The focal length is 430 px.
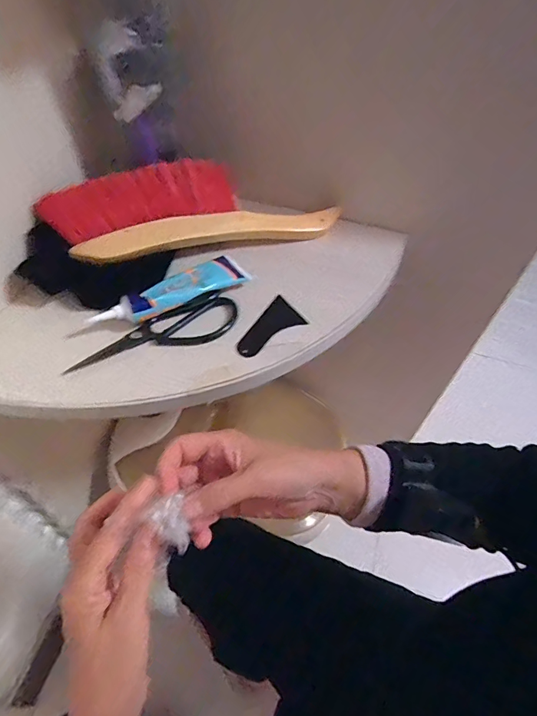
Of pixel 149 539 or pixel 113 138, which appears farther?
pixel 113 138

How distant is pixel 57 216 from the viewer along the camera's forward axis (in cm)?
47.5

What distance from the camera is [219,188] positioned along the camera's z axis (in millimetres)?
553

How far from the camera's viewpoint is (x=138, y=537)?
0.282m

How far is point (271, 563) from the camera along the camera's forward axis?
0.614 metres

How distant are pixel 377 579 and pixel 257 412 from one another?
1.392 ft

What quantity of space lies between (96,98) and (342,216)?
1.106ft

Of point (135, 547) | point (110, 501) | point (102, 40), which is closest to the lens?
point (135, 547)

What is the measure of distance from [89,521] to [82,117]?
44.5cm

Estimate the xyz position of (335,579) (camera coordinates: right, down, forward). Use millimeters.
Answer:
(93, 306, 595)

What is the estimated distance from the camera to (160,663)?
21.97 inches

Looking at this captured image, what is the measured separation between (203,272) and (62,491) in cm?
50.3

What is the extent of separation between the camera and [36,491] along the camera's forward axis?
0.655 m

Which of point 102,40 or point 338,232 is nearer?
point 102,40

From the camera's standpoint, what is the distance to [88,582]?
266 mm

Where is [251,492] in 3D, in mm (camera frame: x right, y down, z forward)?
(-12, 96, 306)

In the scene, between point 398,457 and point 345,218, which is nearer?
point 398,457

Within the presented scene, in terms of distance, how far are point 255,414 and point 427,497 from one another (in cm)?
58.8

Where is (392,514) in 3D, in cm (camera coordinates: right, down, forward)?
(10.5, 13.2, 36.4)

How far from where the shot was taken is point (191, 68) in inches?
21.07

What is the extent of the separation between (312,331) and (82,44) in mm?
390

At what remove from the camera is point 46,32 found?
0.449 meters

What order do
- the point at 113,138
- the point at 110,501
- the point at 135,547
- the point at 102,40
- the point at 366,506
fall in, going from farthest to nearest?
the point at 113,138 → the point at 102,40 → the point at 366,506 → the point at 110,501 → the point at 135,547
